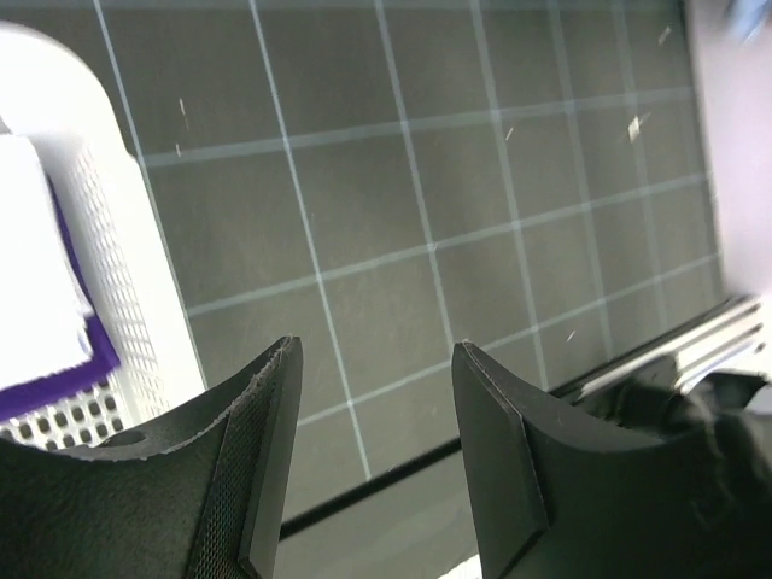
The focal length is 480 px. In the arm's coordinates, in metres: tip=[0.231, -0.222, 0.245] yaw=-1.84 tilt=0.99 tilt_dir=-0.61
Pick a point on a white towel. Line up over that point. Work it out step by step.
White towel: pixel (44, 306)
Spot straight below the gripper: (240, 324)
Offset right in the picture ≈ -0.116 m
Offset up in the picture ≈ 0.014 m
Picture right, in the arm's axes = (cos(yaw), sin(yaw)) = (cos(-1.84), sin(-1.84)) = (-0.266, -0.964)
Picture up, in the arm's axes = (-sin(yaw), cos(yaw)) = (0.964, -0.266)
Move = offset right * picture right + offset up * picture up = -0.116 * (-0.266, -0.964) + 0.014 * (0.964, -0.266) = (0.044, 0.108) m
New position = tip + move = (0.231, -0.222) + (0.044, 0.108) = (0.275, -0.114) m
Distance to move = sqrt(0.044^2 + 0.108^2) = 0.117 m
Lined up before moving (within 0.02 m)? 0.117 >= 0.02, so no
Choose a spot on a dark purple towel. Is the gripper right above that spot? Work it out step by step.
Dark purple towel: pixel (19, 398)
Spot straight below the gripper: (240, 324)
Offset right in the picture ≈ -0.129 m
Offset up in the picture ≈ -0.040 m
Picture right, in the arm's axes = (cos(yaw), sin(yaw)) = (cos(-1.84), sin(-1.84)) = (-0.266, -0.964)
Picture up, in the arm's axes = (-sin(yaw), cos(yaw)) = (0.964, -0.266)
Move = offset right * picture right + offset up * picture up = -0.129 * (-0.266, -0.964) + (-0.040) * (0.964, -0.266) = (-0.004, 0.135) m
New position = tip + move = (0.231, -0.222) + (-0.004, 0.135) = (0.227, -0.087) m
Distance to move = sqrt((-0.004)^2 + 0.135^2) = 0.135 m
Lined up (within 0.02 m)? 0.135 >= 0.02, so no
